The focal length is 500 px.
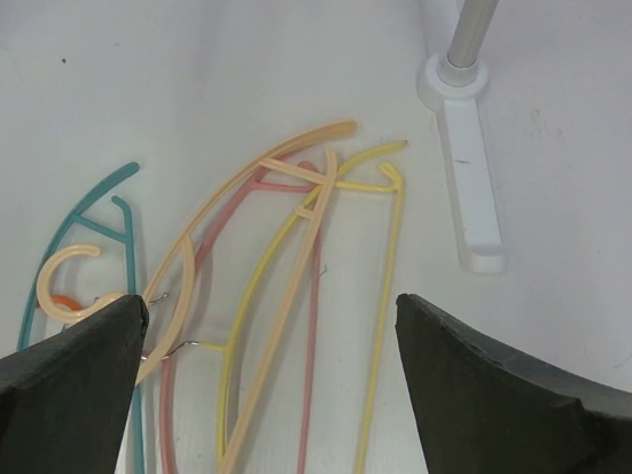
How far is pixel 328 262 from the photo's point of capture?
0.42 meters

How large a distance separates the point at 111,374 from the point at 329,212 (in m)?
0.33

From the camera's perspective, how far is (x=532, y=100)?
482 mm

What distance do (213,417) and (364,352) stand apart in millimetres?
127

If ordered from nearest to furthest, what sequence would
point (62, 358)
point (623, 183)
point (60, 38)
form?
point (62, 358), point (623, 183), point (60, 38)

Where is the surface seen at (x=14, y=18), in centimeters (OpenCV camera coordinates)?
(-31.9, -23.1, 49.9)

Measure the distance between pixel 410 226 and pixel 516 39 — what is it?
22.9 centimetres

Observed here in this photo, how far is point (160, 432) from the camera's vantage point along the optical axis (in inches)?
14.29

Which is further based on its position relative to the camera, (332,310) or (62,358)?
(332,310)

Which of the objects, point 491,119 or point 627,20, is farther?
point 627,20

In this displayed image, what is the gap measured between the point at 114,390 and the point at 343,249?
316mm

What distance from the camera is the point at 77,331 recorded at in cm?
10.5

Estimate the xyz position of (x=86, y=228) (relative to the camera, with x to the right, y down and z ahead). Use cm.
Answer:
(-20.2, -0.7, 42.0)

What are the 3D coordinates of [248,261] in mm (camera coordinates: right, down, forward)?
(-58, 21, 417)

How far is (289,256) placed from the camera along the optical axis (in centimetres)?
42.0

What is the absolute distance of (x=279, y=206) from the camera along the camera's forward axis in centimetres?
43.6

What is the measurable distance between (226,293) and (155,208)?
0.10 m

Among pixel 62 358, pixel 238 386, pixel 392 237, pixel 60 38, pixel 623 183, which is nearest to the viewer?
pixel 62 358

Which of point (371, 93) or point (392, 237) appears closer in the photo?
point (392, 237)

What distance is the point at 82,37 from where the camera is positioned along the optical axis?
49.3 centimetres

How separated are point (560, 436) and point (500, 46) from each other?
0.51m

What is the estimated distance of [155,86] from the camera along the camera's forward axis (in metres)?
0.47

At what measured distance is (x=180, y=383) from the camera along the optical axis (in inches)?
14.95
